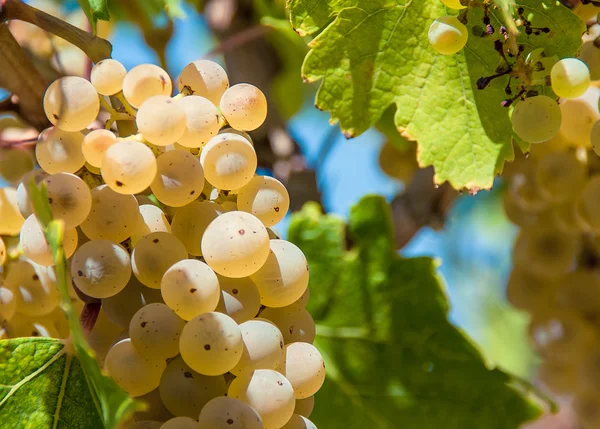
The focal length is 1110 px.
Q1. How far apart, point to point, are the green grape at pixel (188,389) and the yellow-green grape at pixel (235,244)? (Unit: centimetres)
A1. 3.4 centimetres

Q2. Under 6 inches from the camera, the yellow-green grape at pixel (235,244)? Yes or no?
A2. no

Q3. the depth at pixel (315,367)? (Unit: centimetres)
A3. 26.1 centimetres

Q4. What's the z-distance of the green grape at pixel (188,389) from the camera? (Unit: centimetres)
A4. 24.8 centimetres

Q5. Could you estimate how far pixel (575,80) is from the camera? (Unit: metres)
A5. 0.269 metres

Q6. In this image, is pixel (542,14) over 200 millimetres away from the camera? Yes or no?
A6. yes

